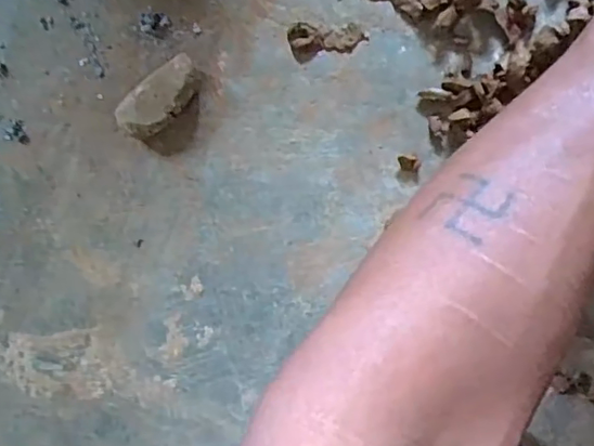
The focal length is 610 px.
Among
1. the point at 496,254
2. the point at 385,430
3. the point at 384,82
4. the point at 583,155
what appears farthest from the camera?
the point at 384,82

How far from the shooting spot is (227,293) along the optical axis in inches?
15.84

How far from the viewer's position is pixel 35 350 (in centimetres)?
41.5

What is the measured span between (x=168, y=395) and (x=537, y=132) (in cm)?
29.4

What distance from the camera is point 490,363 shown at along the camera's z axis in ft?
0.624

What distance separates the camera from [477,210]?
0.686 ft

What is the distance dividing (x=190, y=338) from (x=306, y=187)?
126 millimetres

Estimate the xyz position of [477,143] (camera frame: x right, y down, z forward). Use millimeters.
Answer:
(71, -31, 238)

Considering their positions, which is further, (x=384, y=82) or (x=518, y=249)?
(x=384, y=82)

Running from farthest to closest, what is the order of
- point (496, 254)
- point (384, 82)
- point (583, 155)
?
point (384, 82) → point (583, 155) → point (496, 254)

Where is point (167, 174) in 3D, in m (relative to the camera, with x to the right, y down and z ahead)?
(-0.086, -0.032, 0.403)

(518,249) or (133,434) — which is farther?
(133,434)

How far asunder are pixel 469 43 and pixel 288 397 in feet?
0.943

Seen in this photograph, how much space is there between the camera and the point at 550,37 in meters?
0.363

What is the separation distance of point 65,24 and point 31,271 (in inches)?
6.52

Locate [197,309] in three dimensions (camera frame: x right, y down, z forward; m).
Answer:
(-0.066, 0.057, 0.404)

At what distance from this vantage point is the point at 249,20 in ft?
1.291

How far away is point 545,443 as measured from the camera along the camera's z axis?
39.5cm

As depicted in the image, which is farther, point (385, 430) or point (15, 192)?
point (15, 192)

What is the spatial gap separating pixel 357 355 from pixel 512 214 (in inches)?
2.93

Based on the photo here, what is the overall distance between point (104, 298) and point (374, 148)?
20.6 cm

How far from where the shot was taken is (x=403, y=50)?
0.390 metres

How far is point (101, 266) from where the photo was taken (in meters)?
0.406
